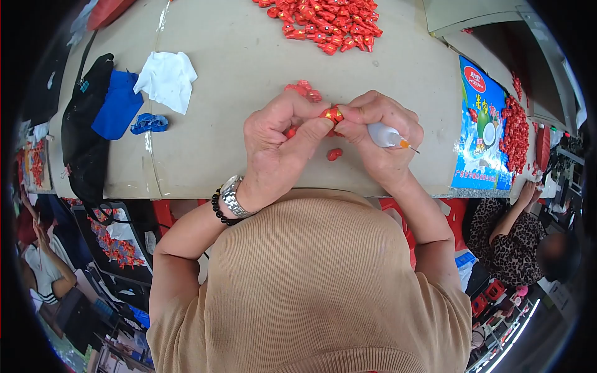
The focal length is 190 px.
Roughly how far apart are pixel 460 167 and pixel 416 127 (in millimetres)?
284

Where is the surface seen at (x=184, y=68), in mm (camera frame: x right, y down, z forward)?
(-159, -167, 172)

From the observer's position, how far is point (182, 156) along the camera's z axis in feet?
0.76

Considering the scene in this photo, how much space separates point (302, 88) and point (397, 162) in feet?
0.49

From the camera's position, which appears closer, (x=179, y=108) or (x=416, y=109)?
(x=179, y=108)

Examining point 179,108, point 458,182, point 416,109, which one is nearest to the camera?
point 179,108

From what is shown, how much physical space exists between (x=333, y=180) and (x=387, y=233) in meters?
0.11

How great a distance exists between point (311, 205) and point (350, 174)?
98 mm

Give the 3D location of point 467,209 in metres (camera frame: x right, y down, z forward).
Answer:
(0.802, 0.066, 0.693)

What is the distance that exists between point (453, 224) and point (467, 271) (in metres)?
1.31

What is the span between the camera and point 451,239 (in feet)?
0.92

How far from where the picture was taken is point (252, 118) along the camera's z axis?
146 mm

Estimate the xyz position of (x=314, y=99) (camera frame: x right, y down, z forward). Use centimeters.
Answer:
(1.1, -12.5, 22.6)

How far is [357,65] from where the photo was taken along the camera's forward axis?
219 millimetres

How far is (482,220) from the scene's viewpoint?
1.939ft

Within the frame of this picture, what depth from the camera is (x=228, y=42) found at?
182 mm

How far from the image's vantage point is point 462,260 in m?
1.46

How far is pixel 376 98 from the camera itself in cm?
14.0

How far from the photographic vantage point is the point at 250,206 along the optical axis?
7.63 inches

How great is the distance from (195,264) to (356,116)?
11.12 inches

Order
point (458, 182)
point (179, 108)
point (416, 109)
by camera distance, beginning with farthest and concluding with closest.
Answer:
point (458, 182), point (416, 109), point (179, 108)

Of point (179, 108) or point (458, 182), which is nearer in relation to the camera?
point (179, 108)

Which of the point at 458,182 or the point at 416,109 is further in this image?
the point at 458,182
